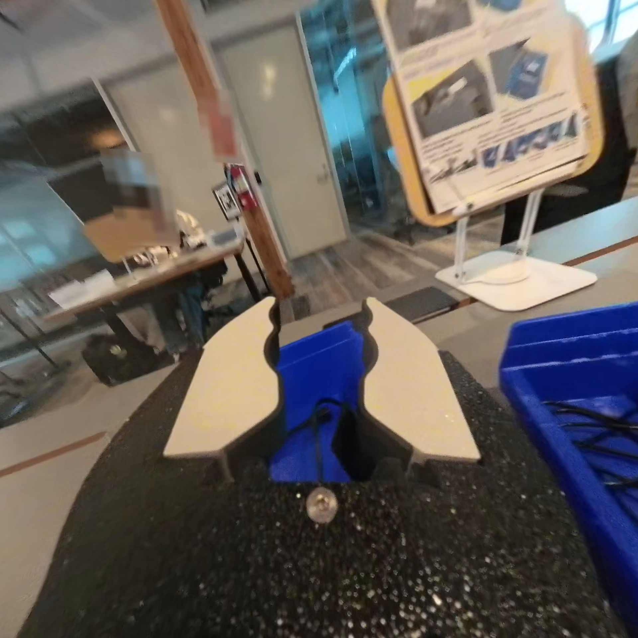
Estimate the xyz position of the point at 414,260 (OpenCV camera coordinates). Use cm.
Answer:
(90.2, -55.7, 252.8)

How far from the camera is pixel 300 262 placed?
3626 millimetres

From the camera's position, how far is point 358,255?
3141mm

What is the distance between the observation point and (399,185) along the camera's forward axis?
354.3 centimetres

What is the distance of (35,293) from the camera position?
11.700 feet

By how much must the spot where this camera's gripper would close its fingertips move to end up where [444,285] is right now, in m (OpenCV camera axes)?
(0.265, -0.061, 0.424)

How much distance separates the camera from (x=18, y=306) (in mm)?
3590

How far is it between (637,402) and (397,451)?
353 millimetres

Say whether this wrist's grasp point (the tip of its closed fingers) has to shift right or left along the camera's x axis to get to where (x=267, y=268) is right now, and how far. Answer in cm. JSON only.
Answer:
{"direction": "left", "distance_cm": 48.1}

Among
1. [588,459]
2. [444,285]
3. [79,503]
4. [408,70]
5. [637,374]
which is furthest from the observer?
[444,285]

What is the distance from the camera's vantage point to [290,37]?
290.6 centimetres

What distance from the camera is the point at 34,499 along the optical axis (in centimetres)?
38.8

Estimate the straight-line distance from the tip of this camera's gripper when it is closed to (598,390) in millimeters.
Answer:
319

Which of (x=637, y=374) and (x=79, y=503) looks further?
(x=637, y=374)

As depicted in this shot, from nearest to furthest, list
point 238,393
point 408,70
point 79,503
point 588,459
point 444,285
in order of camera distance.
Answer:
point 79,503 → point 238,393 → point 588,459 → point 408,70 → point 444,285

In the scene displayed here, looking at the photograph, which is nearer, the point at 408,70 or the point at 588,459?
the point at 588,459

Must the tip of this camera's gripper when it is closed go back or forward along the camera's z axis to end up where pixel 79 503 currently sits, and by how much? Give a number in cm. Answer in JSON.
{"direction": "back", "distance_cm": 9.1}

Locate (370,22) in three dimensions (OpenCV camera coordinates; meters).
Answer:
(0.595, -3.460, 3.123)

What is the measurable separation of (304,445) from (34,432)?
24.29 inches

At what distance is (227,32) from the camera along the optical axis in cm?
274.4

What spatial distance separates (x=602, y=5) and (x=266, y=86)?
3.89m

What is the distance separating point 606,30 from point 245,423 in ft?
18.23

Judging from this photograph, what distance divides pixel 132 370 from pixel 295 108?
10.881ft

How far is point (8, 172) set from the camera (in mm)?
3017

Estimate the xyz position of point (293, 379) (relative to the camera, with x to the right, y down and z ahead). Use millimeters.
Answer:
(-34, 82, 362)

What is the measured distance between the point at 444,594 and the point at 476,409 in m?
0.04
